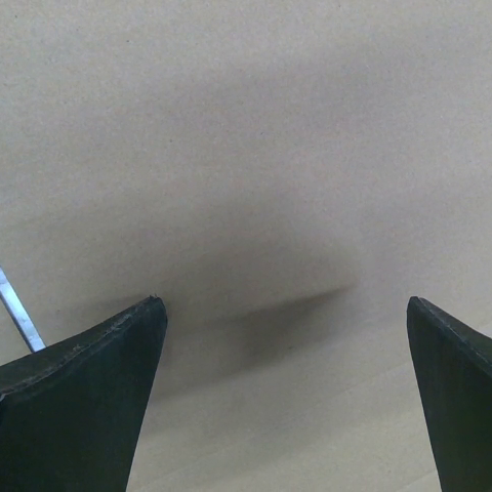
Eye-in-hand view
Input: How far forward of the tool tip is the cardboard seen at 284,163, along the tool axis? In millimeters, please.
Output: 41 mm
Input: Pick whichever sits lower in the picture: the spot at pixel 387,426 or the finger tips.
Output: the spot at pixel 387,426
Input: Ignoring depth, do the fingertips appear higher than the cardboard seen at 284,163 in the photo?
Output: no
